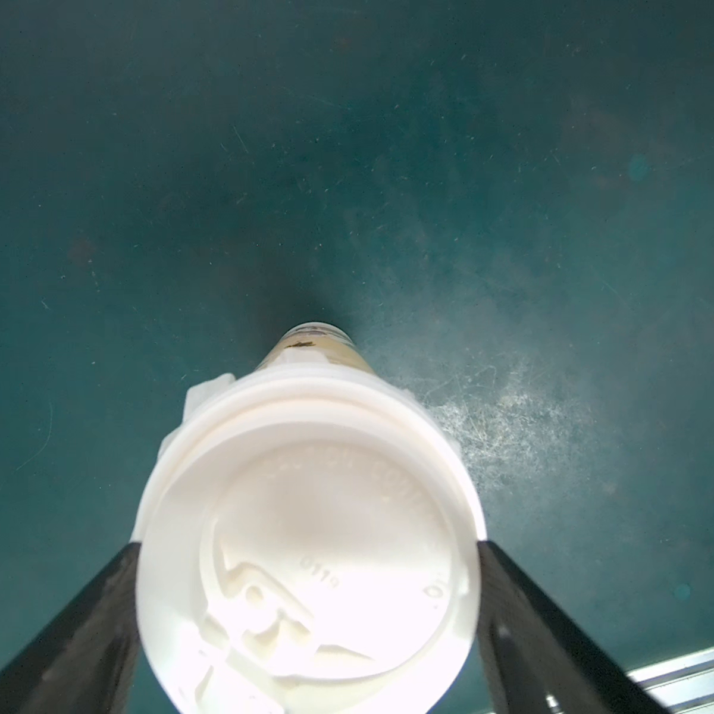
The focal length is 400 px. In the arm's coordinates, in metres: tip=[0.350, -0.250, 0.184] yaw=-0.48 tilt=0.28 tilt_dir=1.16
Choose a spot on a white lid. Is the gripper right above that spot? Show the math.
White lid: at (312, 519)
Spot straight below the gripper: (309, 573)
Offset right in the image ≈ 0.000 m
Offset up in the image ≈ 0.016 m
Image right, in the arm's axes = (cos(yaw), sin(yaw)) = (cos(-0.48), sin(-0.48)) = (0.887, -0.462)
Image up, in the arm's axes = (-sin(yaw), cos(yaw)) = (0.462, 0.887)
Move = offset right · image right + offset up · image up = 0.000 · (0.887, -0.462) + 0.016 · (0.462, 0.887) = (0.007, 0.014) m
Target = tip + move = (0.350, -0.250) + (0.007, 0.014) = (0.357, -0.236) m
Length of the move = √(0.007² + 0.014²) = 0.016 m
Lined up (within 0.02 m)? 0.016 < 0.02, so yes
